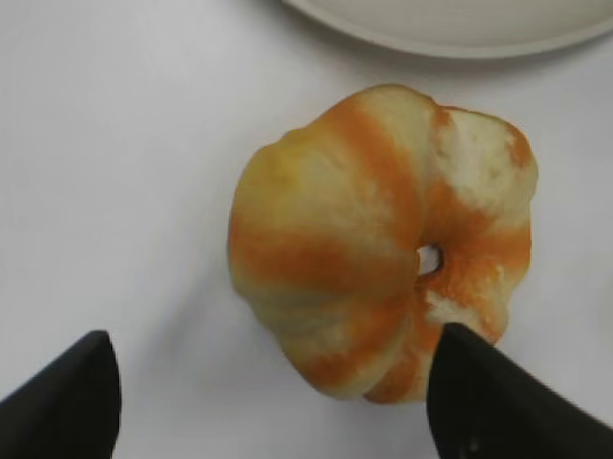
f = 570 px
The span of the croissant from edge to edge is 8.3 centimeters.
